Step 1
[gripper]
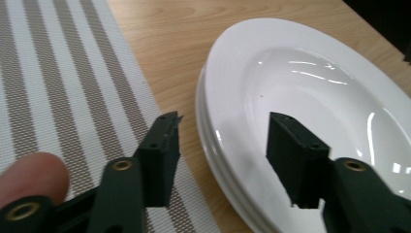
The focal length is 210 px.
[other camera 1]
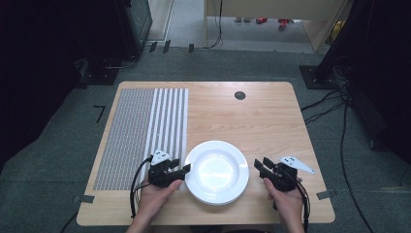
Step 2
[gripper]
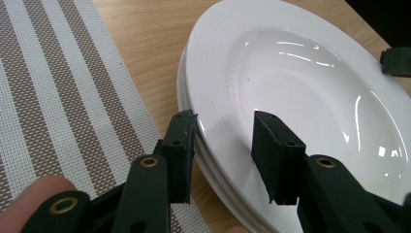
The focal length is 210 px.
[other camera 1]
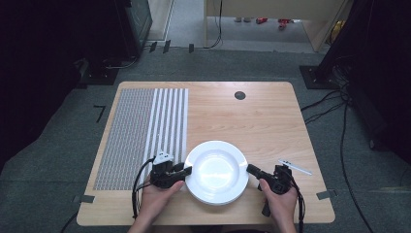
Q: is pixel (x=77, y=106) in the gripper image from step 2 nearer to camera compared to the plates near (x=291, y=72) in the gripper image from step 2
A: Yes
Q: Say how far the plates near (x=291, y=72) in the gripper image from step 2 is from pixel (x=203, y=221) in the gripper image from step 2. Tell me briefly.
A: Estimated: 5.9 in.
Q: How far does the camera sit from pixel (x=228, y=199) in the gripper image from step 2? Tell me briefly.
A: I'd estimate 3.8 in.
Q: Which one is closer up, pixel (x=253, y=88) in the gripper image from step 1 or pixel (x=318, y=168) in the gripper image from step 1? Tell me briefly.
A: Pixel (x=318, y=168) in the gripper image from step 1, it seems.
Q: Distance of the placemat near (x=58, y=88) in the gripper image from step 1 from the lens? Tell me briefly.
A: It's roughly 6.0 in from the lens.
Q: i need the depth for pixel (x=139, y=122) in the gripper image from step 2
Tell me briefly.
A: Depth: 5.7 in.
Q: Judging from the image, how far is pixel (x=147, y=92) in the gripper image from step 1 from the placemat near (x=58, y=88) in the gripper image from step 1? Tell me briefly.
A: About 2.5 in apart.
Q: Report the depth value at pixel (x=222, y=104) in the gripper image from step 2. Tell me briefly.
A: It's about 4.4 in away.
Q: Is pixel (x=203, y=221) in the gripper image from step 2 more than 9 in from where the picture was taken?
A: No
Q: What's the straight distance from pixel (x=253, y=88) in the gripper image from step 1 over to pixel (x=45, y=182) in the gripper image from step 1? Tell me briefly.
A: Approximately 5.8 in.
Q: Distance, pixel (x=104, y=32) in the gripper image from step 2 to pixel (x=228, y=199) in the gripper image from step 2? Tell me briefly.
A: About 6.4 in, straight-line.
